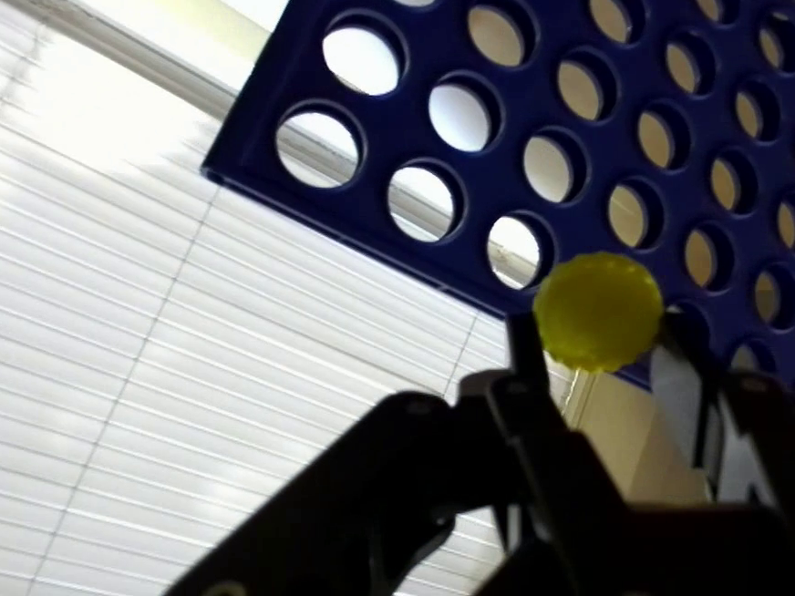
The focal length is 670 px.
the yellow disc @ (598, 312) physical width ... 0.030 m.
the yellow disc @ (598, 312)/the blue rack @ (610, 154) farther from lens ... The blue rack.
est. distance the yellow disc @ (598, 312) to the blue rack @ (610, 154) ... 0.095 m.
